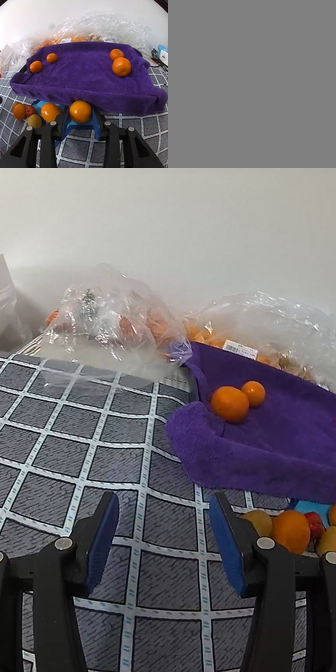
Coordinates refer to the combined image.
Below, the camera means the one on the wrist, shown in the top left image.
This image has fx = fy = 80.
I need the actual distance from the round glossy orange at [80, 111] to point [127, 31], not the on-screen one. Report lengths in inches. about 14 in
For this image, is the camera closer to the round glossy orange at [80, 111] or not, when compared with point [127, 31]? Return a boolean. true
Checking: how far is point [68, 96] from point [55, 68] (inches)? about 5 in
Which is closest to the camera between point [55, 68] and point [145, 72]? point [145, 72]
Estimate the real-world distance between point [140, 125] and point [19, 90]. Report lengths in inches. about 10 in
